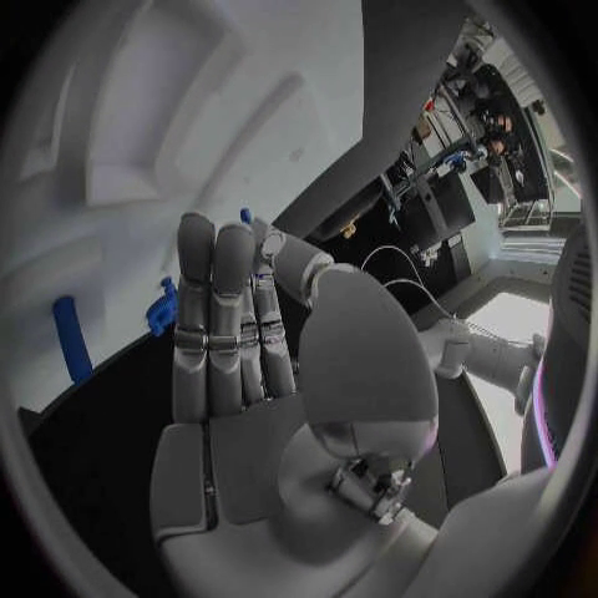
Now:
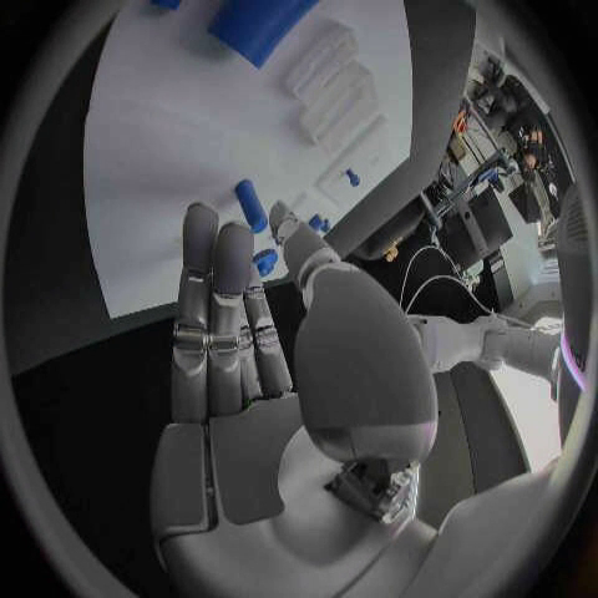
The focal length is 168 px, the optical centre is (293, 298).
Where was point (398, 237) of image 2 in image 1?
[355, 214]
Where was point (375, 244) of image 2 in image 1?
[331, 223]
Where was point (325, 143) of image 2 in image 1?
[172, 162]
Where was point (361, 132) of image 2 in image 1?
[254, 114]
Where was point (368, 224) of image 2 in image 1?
[313, 217]
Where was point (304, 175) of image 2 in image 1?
[161, 217]
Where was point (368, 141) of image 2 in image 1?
[272, 127]
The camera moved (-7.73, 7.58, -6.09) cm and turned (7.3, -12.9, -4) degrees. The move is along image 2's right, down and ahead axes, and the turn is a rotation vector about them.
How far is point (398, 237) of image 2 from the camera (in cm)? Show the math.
Same point in image 1: (355, 214)
Lens distortion: too large to triangulate
Estimated depth ≈ 124.7 cm
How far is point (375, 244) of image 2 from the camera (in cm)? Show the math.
Same point in image 1: (331, 223)
Lens distortion: too large to triangulate
Estimated depth ≈ 133.4 cm
